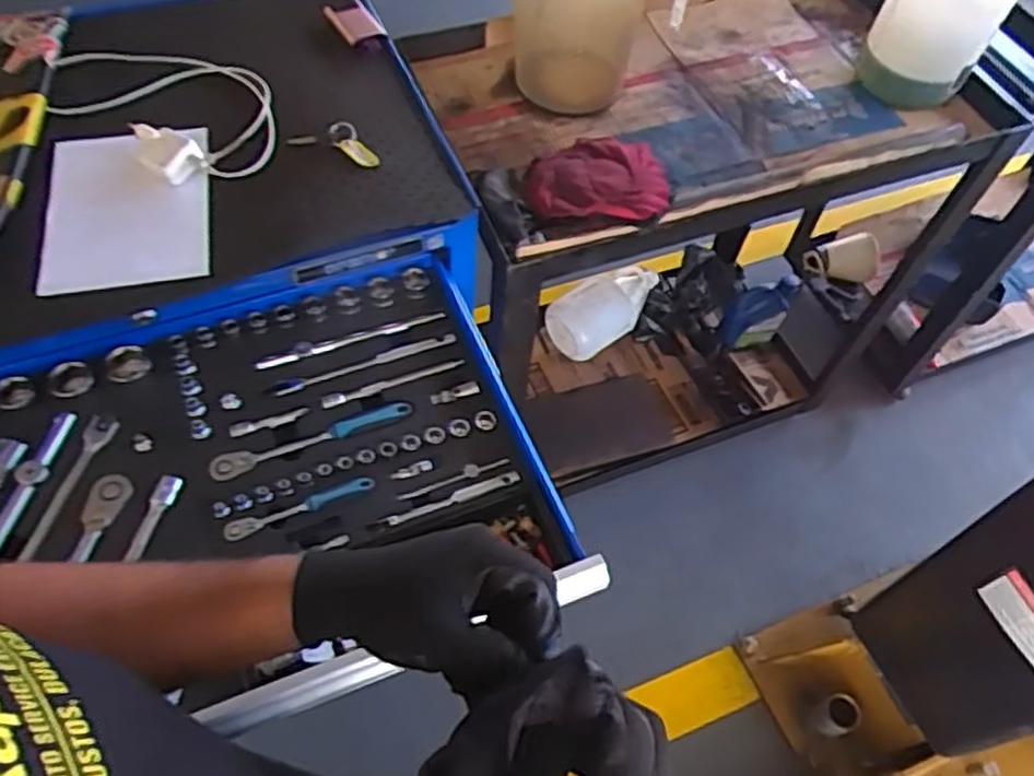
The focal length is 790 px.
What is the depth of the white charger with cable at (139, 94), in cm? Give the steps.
Opposite edges: (47, 107), (275, 149)
Physical span ~ 25.7 cm
Apparent span = sqrt((275 - 47)**2 + (149 - 107)**2) = 232 px
Distance = focal length * physical span / apparent span = 790 * 25.7 / 232 = 87.5 cm
